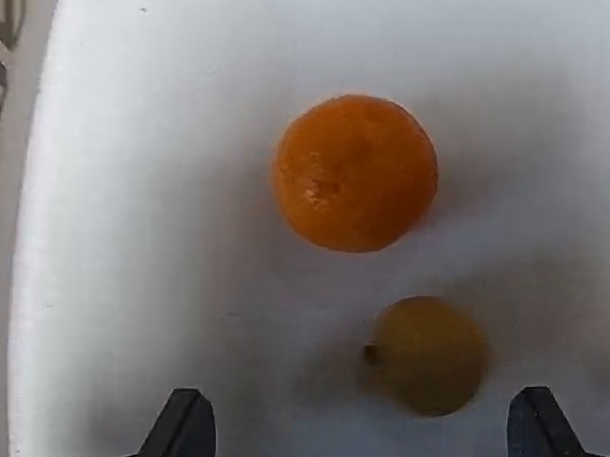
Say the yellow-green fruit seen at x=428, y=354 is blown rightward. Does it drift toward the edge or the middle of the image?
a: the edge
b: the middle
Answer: a: the edge
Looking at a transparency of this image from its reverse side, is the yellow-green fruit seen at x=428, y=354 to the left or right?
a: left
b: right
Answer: a: left
